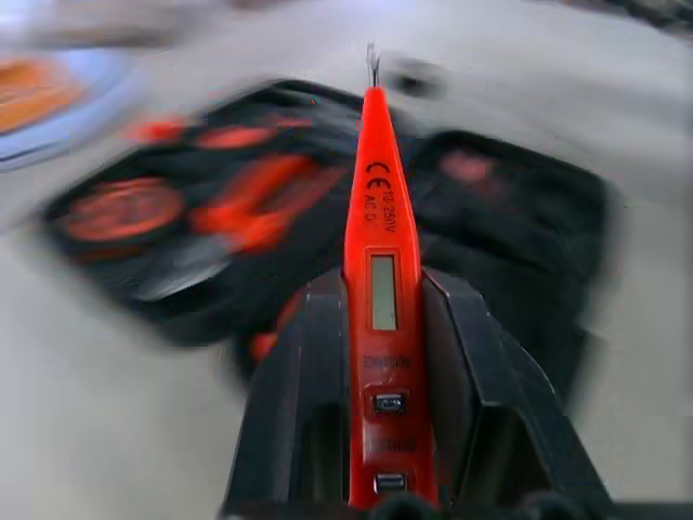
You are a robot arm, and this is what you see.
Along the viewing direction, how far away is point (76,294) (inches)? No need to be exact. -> Around 8 in
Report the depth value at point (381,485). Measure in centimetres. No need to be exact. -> Around 8 cm
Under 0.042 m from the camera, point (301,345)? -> Nope
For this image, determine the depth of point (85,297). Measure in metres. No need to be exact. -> Around 0.20 m
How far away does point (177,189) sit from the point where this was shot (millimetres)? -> Around 248 mm
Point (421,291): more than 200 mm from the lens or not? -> Nope
